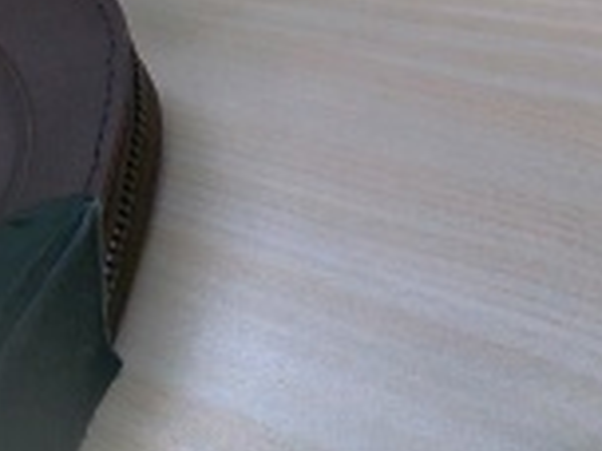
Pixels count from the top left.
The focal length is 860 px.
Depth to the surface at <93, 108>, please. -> 150 millimeters
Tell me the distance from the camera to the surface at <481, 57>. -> 179 millimeters
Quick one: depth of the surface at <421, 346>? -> 151 millimeters
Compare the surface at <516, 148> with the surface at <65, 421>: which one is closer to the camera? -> The surface at <65, 421>
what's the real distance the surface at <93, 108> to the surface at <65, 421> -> 74 millimeters
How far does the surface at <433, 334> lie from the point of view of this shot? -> 152 millimeters
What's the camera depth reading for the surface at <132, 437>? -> 153 millimeters
